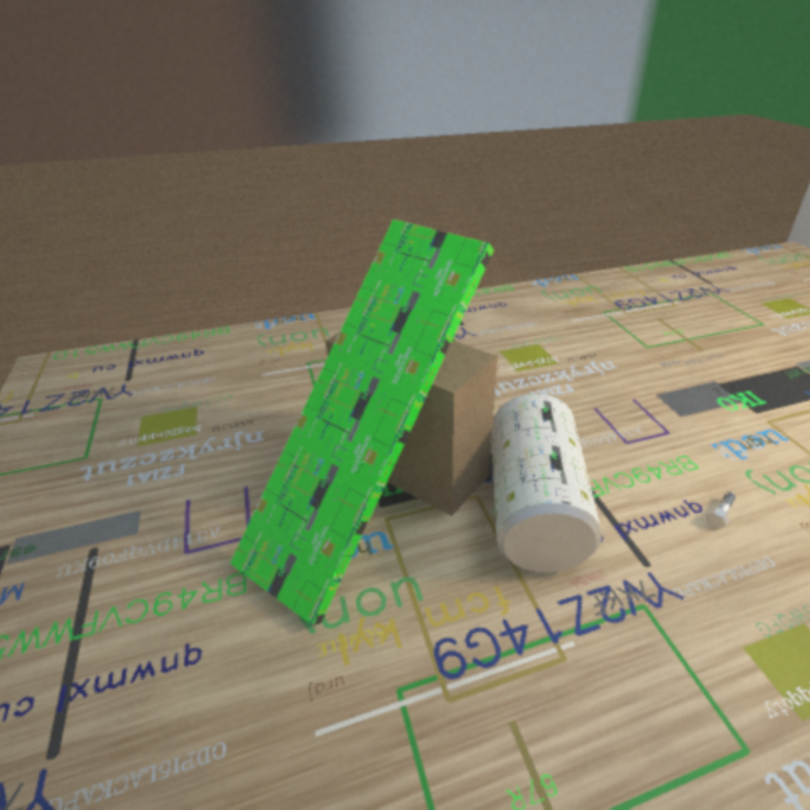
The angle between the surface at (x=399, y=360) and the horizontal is 44 deg.
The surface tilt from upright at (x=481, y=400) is 0 deg.
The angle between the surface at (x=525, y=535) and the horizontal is 90 deg.
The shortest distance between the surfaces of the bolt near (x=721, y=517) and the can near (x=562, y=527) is 9 cm.
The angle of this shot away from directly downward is 53 deg.
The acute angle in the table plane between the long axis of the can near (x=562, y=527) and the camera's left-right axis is 85 deg.
